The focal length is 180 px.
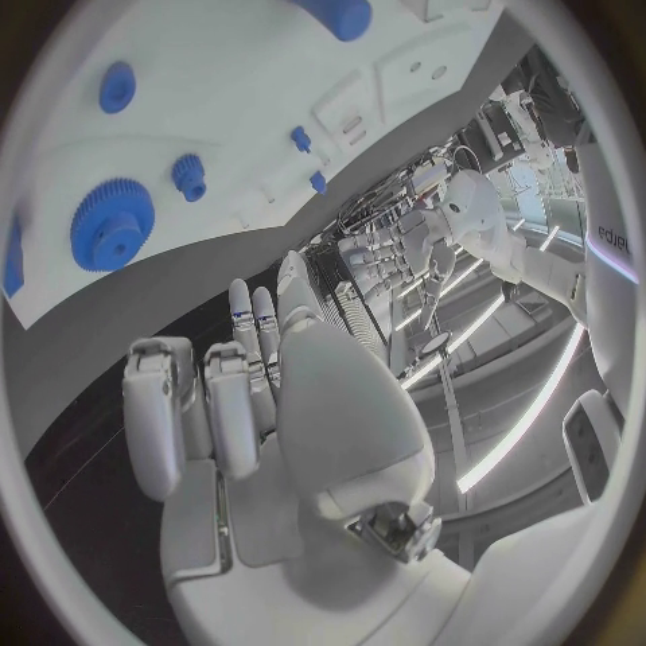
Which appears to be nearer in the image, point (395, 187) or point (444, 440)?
point (395, 187)

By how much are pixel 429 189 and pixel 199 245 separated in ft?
3.37

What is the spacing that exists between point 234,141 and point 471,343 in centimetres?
425.3

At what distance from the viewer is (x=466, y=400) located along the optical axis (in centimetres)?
242.6

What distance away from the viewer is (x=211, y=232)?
0.17 m

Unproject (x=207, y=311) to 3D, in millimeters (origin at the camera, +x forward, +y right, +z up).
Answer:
(700, -471, 39)

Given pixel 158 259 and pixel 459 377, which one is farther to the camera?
pixel 459 377

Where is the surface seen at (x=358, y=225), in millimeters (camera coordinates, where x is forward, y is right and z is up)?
(674, 164, 311)

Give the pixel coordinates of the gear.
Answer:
(112, 225)

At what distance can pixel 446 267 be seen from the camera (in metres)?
0.25

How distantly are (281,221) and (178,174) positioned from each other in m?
0.23

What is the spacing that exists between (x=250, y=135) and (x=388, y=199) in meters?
0.65

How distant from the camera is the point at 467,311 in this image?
11.747 ft

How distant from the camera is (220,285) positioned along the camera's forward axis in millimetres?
375

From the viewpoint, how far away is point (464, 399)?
2.46 meters

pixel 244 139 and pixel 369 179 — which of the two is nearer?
pixel 244 139

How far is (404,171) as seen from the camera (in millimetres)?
510

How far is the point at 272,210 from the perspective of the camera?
23.2 centimetres
